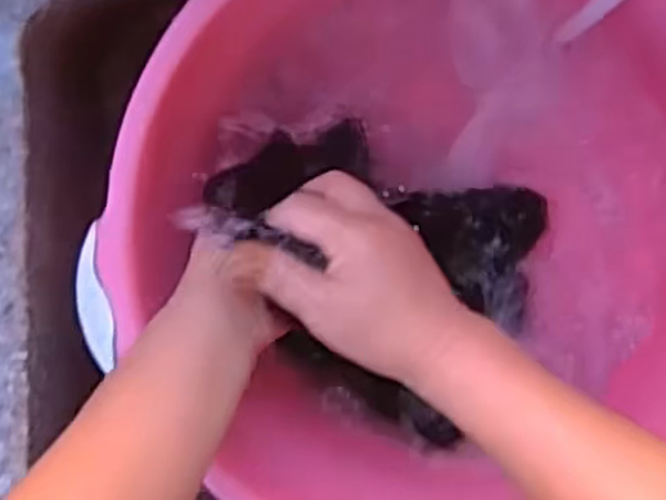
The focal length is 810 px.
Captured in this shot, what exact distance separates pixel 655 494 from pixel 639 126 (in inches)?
12.60

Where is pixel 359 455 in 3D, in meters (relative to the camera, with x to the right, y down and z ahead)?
(0.022, 0.139, 0.596)

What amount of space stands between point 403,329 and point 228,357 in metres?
0.095

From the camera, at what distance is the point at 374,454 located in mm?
599

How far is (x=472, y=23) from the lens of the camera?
1.873ft

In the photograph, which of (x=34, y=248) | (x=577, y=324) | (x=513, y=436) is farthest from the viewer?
(x=577, y=324)

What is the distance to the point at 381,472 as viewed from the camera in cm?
58.9

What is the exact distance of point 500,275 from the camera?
2.004ft

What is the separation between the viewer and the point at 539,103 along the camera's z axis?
60.6 cm

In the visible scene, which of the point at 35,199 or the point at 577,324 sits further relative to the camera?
the point at 577,324

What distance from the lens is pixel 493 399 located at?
0.424 meters

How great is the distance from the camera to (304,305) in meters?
0.452

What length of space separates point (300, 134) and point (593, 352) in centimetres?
27.8

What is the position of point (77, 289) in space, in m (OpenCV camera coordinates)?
(-0.147, 0.020, 0.514)

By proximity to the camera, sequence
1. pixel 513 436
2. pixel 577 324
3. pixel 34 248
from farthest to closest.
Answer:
pixel 577 324
pixel 34 248
pixel 513 436

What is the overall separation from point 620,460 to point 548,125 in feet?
0.966

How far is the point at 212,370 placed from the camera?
45.1cm

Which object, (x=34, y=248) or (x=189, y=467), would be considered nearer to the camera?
(x=189, y=467)

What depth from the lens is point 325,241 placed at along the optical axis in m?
0.450

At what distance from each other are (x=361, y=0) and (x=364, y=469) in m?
0.325

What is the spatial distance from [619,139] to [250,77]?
0.291 metres

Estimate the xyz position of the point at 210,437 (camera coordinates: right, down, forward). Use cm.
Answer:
(-5.9, 9.2, 44.8)

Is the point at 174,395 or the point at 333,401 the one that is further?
the point at 333,401
